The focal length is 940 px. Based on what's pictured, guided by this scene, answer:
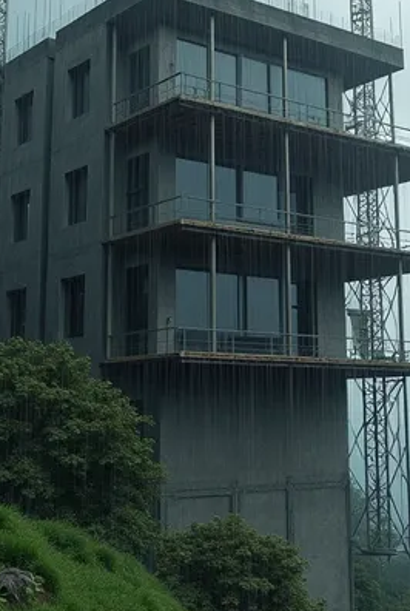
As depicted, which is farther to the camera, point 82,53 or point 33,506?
point 82,53

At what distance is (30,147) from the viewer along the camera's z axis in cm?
3618

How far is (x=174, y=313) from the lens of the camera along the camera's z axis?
30.3 meters

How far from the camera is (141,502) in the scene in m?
22.9

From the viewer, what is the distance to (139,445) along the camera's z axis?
74.7ft

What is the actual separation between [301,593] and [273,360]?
28.3 ft

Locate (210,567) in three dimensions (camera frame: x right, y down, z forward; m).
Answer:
(0.12, 5.71, 20.86)

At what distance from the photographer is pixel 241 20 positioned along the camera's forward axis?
31.5 meters

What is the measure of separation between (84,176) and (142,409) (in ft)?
29.2

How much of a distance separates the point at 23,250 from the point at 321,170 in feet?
38.4

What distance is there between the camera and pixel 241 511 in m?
30.7

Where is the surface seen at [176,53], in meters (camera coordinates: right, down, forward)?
(-0.97, -8.51, 31.22)

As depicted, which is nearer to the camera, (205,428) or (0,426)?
(0,426)

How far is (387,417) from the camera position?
41054 mm

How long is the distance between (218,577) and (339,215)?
1771cm

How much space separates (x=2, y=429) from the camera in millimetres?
21839

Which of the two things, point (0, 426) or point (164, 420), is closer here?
point (0, 426)

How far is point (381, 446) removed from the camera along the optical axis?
41.7m

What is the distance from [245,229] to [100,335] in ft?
19.8

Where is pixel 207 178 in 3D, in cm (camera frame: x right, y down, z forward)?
(8, -434, 3173)

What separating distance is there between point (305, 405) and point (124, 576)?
18442 mm
